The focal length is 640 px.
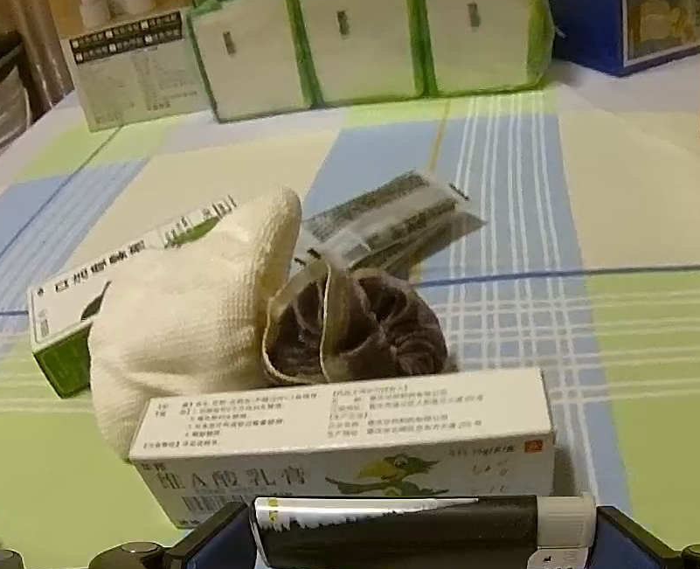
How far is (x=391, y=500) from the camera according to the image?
129 millimetres

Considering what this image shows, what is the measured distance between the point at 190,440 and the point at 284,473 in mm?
30

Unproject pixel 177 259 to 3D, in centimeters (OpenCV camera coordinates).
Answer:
(-6.8, -1.1, 25.3)

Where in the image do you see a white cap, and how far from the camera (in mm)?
(564, 523), 120 mm

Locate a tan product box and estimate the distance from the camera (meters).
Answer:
(118,17), 0.485 meters

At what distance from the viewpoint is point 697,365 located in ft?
0.72

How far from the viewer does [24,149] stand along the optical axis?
569 mm

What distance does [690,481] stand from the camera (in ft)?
0.60

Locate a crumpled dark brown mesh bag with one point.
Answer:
(358, 327)

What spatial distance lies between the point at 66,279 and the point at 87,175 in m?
0.21

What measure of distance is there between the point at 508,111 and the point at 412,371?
270 millimetres

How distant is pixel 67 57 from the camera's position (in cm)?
51.3

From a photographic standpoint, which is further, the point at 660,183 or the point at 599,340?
the point at 660,183

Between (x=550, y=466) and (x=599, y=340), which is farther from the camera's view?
(x=599, y=340)

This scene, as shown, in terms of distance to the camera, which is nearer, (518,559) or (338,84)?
(518,559)

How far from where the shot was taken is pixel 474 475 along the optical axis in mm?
174

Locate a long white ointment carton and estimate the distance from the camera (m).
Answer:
(345, 446), 0.176 m

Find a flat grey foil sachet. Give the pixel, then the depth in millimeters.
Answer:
(389, 213), 299 millimeters

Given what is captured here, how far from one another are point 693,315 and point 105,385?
0.24 m

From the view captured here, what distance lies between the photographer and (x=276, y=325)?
0.22 m

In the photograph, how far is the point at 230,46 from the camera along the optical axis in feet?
1.50

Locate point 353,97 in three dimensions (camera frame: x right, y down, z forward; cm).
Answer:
(0.1, -13.9, 47.2)
